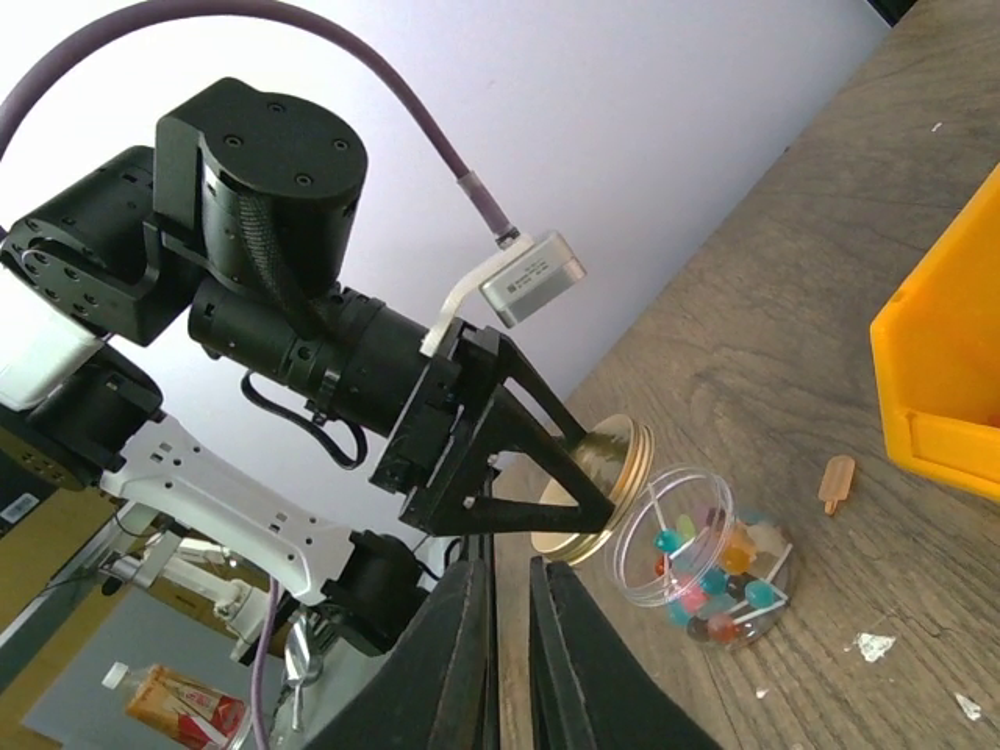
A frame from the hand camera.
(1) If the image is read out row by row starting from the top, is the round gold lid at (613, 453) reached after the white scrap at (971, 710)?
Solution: no
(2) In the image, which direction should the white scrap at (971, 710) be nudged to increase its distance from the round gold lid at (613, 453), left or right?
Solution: right
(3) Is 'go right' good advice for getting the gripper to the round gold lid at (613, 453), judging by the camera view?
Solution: yes
